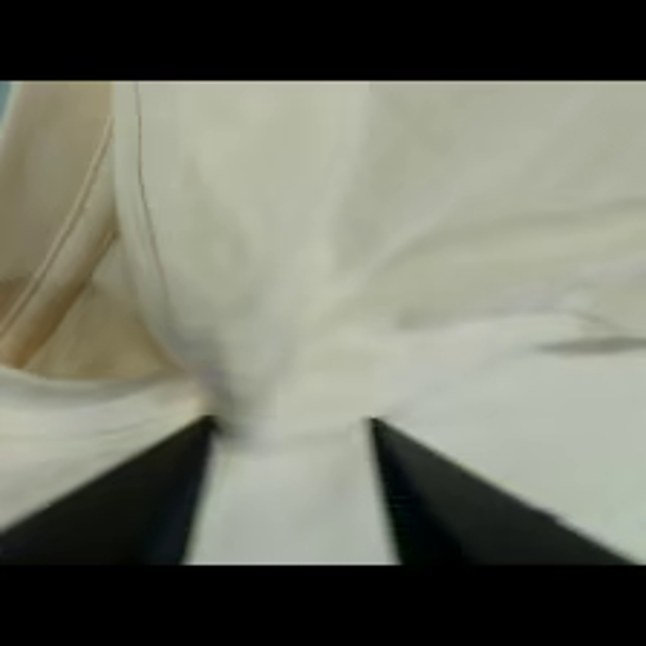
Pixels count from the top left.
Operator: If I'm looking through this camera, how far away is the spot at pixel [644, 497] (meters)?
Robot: Approximately 0.323 meters
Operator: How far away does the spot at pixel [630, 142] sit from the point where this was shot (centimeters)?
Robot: Approximately 23.5 centimeters
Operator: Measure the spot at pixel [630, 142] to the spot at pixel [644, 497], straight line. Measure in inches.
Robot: Approximately 6.8 inches
